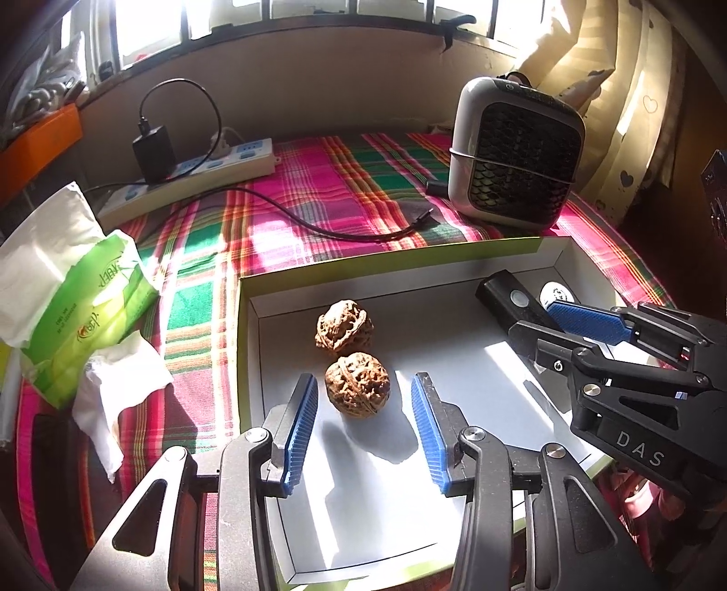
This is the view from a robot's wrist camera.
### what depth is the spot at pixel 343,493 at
Roughly 10.5 cm from the viewpoint.

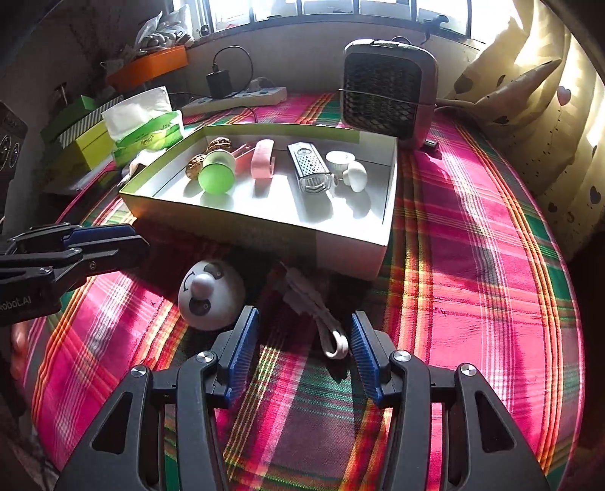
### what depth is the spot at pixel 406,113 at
Roughly 19.8 cm from the viewpoint.

